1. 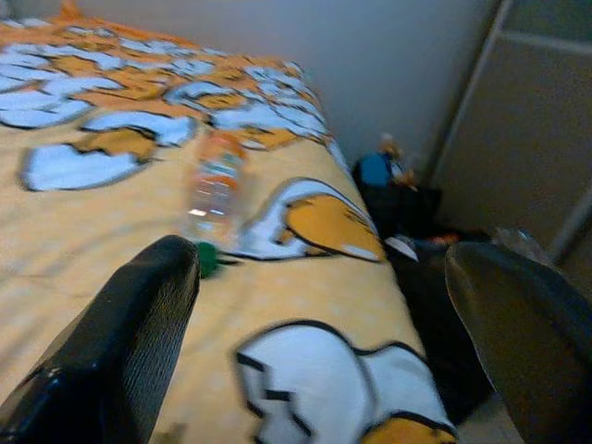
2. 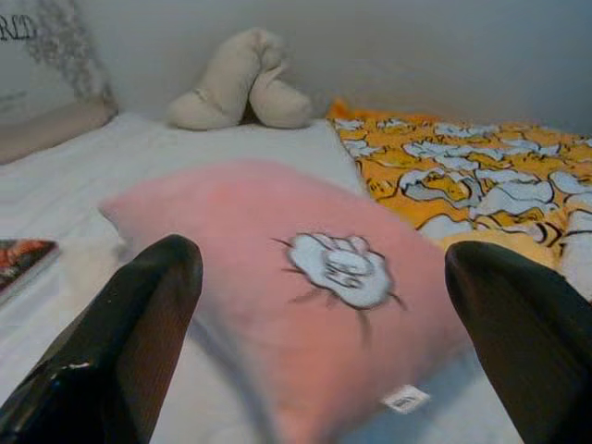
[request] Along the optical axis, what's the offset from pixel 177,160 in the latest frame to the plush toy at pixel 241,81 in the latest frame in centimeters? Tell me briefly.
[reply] Roughly 30.4 centimetres farther from the camera.
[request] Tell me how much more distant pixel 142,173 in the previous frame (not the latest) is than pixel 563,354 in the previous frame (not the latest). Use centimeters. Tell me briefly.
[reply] by 35.3 centimetres
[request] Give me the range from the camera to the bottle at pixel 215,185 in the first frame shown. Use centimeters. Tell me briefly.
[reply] Roughly 35.6 centimetres from the viewpoint.
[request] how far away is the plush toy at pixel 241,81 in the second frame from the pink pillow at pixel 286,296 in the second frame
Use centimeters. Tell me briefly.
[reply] 109.5 centimetres or so.
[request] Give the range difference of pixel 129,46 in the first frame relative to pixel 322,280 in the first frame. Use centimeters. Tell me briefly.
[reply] It's 69.2 centimetres deeper.
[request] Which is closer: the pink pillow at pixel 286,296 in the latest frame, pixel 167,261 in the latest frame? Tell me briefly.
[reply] Closer: pixel 167,261 in the latest frame
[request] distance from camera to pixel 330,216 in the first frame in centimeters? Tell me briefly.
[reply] It's about 41.2 centimetres away.
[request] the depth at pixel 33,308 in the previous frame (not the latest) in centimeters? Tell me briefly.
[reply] Around 26.2 centimetres.
